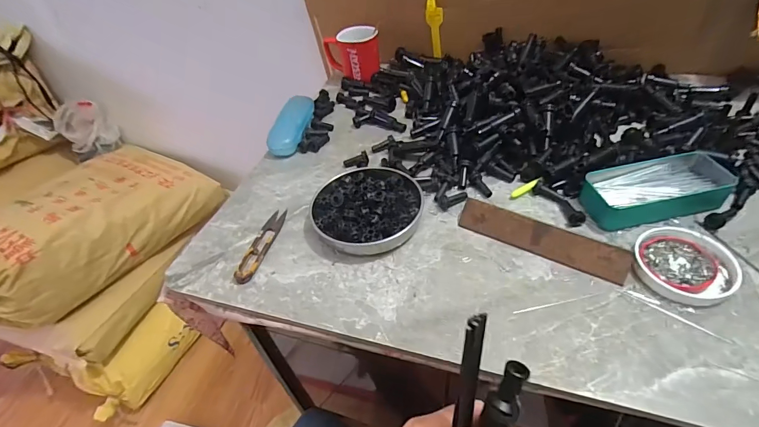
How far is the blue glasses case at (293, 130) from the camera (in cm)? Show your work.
Edge pixels: (306, 96), (274, 156)
True size ≈ 11.5 cm
Apparent size = sqrt((306 - 274)^2 + (156 - 96)^2) = 68 px
Focal length ≈ 400 px
Distance from the camera = focal length * true size / apparent size = 400 * 11.5 / 68 = 67.6 cm
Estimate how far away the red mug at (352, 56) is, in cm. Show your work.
Edge pixels: (324, 53), (379, 53)
True size ≈ 10.5 cm
Apparent size = 379 - 324 = 55 px
Distance from the camera = focal length * true size / apparent size = 400 * 10.5 / 55 = 76.4 cm
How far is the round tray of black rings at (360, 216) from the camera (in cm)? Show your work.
Edge pixels: (310, 210), (423, 210)
True size ≈ 14.3 cm
Apparent size = 423 - 310 = 113 px
Distance from the camera = focal length * true size / apparent size = 400 * 14.3 / 113 = 50.6 cm
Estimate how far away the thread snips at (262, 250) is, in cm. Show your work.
Edge pixels: (285, 208), (239, 284)
True size ≈ 11.0 cm
Apparent size = sqrt((285 - 239)^2 + (284 - 208)^2) = 89 px
Distance from the camera = focal length * true size / apparent size = 400 * 11.0 / 89 = 49.4 cm
